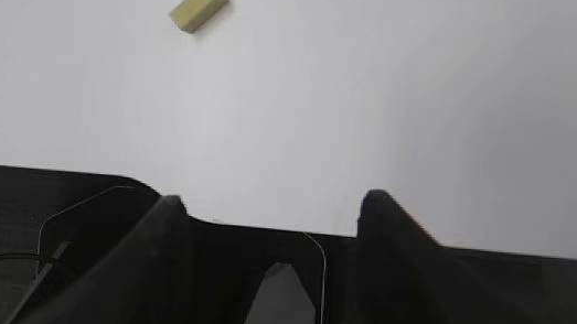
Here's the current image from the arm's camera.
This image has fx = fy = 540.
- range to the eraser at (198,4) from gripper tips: 8 in.
